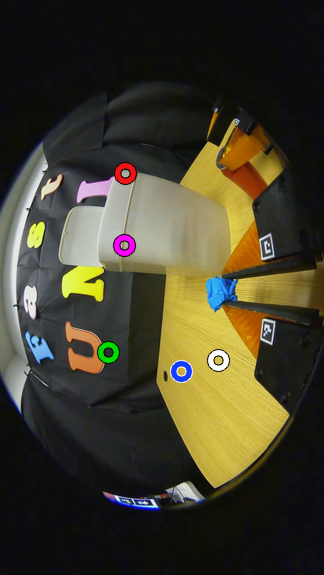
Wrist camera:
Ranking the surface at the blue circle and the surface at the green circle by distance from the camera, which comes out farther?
the surface at the green circle
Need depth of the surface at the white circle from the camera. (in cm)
26.0 cm
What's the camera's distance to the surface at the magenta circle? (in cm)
18.9 cm
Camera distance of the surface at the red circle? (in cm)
18.1 cm
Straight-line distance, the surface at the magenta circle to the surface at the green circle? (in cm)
61.8 cm
